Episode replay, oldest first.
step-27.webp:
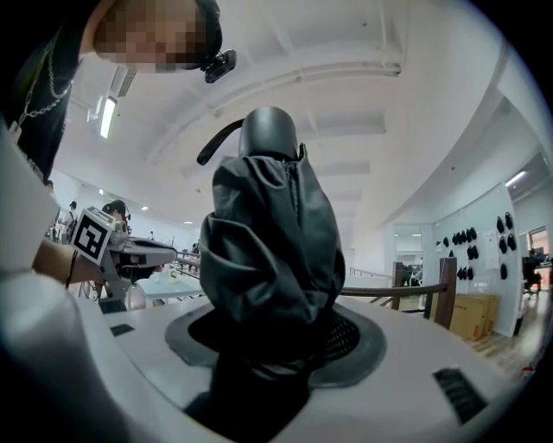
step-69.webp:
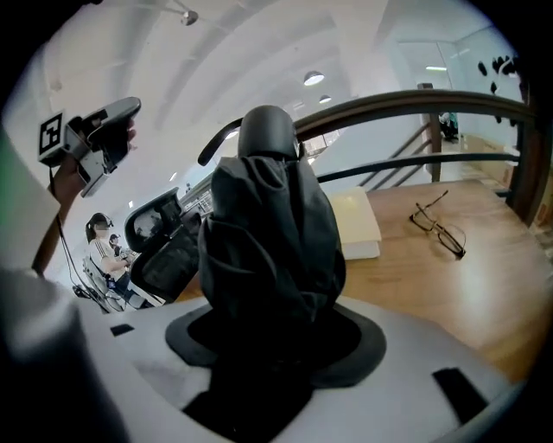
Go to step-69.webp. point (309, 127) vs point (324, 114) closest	point (324, 114)
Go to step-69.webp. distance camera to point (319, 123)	0.37 meters
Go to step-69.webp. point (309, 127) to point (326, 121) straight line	0.06 meters
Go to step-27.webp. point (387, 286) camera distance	1.85 meters
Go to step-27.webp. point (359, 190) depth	3.89 meters
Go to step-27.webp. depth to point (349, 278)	2.16 meters
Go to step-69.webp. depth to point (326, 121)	0.36 meters
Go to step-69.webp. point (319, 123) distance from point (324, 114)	0.04 meters
